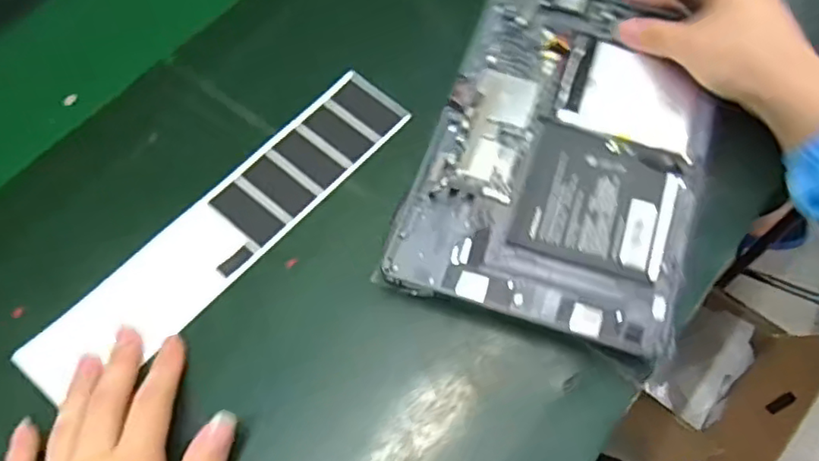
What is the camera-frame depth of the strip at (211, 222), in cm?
37.1
